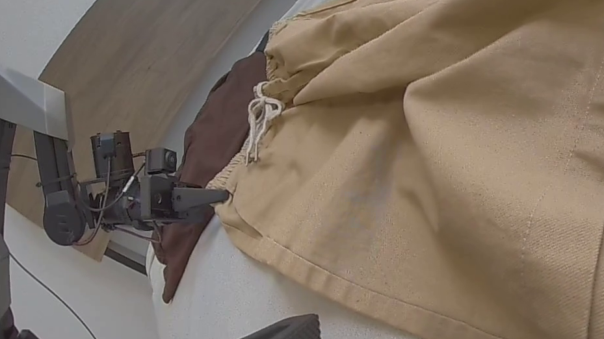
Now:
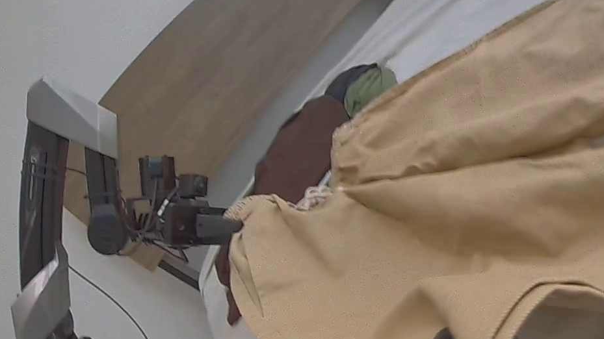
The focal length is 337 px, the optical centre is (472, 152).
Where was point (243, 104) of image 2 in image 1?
[178, 76]
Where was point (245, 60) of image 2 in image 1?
[178, 29]
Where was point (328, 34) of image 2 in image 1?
out of view
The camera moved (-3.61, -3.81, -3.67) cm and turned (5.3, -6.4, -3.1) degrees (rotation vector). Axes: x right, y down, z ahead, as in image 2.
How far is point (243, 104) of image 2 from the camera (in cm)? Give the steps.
In image 1: (178, 76)
Lens distortion: too large to triangulate
Depth: about 88.8 cm
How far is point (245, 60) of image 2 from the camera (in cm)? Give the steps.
In image 1: (178, 29)
Lens distortion: too large to triangulate
Depth: about 89.7 cm
